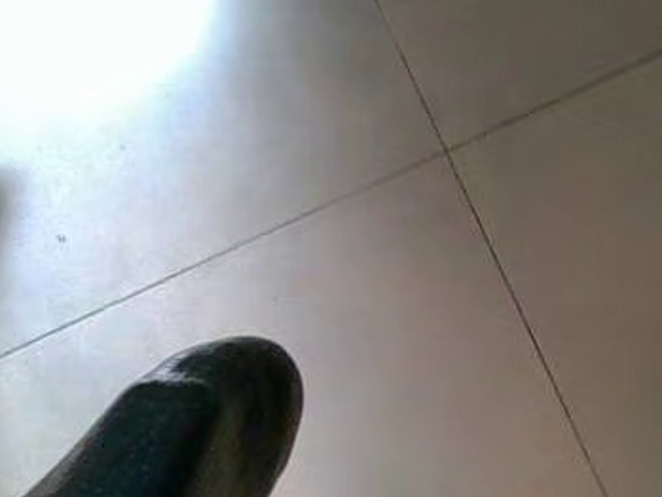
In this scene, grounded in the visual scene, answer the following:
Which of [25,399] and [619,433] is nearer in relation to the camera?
[619,433]

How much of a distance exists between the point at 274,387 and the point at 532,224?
1.846 feet

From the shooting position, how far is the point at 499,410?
612 mm

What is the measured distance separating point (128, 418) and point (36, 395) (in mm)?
718

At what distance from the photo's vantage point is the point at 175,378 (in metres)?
0.08

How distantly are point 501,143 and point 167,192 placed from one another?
1.001 feet

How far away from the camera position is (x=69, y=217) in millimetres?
756

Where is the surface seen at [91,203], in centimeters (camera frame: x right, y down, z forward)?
(-21.8, -3.9, 75.2)

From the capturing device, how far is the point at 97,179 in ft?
2.48

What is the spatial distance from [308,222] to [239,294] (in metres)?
0.09

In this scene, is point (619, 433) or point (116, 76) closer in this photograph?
point (619, 433)

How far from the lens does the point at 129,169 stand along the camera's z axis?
2.450 ft

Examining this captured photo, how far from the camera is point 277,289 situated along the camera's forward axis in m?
0.69

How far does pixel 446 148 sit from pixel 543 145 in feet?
0.27

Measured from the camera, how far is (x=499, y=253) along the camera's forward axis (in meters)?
0.63

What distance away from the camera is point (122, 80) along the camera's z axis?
30.17 inches

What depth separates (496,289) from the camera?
2.065 ft

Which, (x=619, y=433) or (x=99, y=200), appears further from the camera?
(x=99, y=200)

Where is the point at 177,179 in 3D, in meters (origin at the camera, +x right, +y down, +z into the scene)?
(-0.137, -0.061, 0.732)

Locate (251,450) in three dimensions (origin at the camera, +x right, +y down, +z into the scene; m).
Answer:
(-0.009, 0.022, 0.086)

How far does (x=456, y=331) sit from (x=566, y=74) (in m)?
0.24
